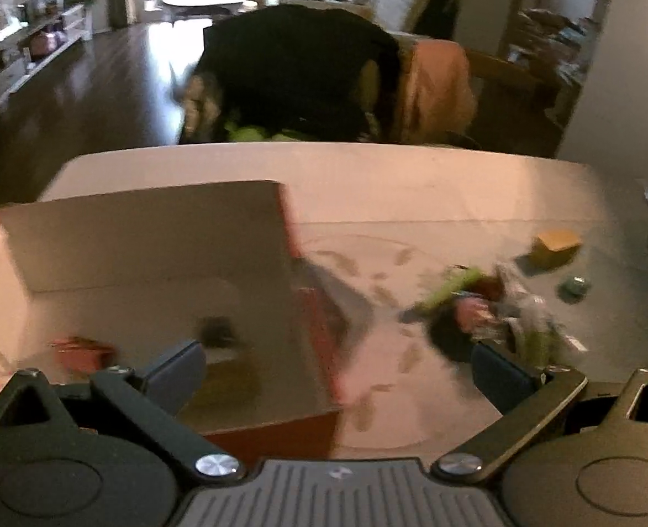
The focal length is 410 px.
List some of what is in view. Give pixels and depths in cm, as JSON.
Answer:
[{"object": "green stick", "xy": [446, 291], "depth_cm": 38.9}, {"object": "table", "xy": [454, 202], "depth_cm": 52.9}, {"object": "dark blob", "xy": [220, 329], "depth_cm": 33.7}, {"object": "yellow block", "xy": [557, 246], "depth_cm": 43.7}, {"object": "box", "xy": [134, 230], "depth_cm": 33.9}]

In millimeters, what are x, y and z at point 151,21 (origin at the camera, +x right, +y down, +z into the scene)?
(-1993, -2698, 3815)

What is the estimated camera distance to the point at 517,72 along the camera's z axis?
3.411ft

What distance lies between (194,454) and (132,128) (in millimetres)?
2462

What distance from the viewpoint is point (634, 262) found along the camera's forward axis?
481 millimetres

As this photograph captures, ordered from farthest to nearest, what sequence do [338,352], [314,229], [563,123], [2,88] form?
[563,123], [2,88], [314,229], [338,352]

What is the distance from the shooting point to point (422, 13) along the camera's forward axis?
1737 millimetres

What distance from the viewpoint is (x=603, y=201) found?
588mm

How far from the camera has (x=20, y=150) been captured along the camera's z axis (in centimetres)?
188.1

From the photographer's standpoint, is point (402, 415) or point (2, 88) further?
point (2, 88)

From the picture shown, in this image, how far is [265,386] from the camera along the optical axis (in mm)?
324

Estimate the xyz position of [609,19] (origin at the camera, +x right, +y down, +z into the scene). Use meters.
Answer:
(0.839, -0.714, 0.845)

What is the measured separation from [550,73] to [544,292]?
10.548 feet

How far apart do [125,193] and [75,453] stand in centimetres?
30.1

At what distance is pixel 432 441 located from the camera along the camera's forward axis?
302 mm

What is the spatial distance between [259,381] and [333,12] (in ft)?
3.349

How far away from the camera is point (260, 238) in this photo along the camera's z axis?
0.376 m

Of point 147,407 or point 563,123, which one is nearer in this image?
point 147,407
